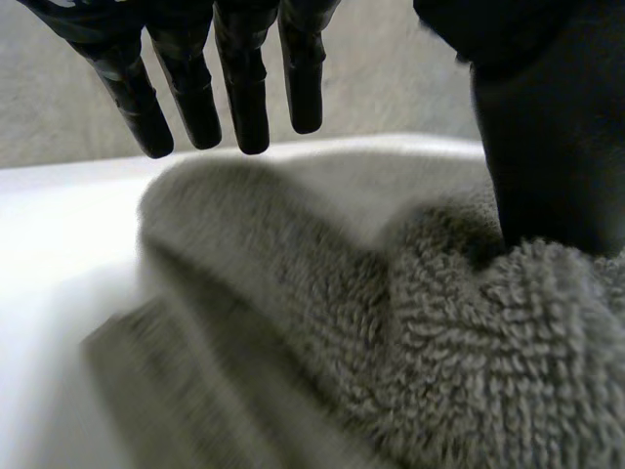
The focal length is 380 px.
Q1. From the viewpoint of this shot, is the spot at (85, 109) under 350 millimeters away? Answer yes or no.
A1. no

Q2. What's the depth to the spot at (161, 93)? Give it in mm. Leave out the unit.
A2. 577

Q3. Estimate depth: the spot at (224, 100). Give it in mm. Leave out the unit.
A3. 631

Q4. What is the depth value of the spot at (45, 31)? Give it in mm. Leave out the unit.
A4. 480

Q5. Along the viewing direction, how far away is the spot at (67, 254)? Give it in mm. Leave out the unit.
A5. 263

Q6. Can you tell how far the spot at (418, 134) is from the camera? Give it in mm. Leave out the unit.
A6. 911

